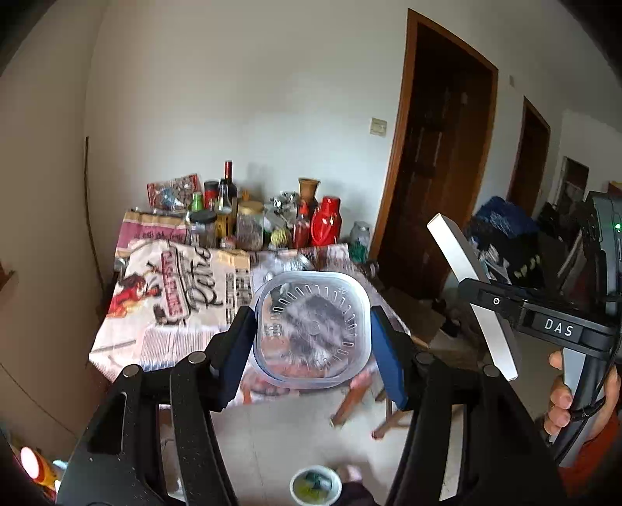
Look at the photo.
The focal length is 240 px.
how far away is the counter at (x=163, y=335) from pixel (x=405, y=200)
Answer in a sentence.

The estimated distance from the counter at (x=163, y=335) to pixel (x=405, y=200) is 2068 millimeters.

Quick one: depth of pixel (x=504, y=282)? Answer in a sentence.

Pixel (x=504, y=282) sits 1101 millimeters from the camera.

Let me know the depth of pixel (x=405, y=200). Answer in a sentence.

Along the camera's viewing axis, pixel (x=405, y=200) is 2007 millimeters out.

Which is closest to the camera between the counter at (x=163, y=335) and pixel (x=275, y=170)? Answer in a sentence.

Of the counter at (x=163, y=335) and pixel (x=275, y=170), nearest the camera position is the counter at (x=163, y=335).

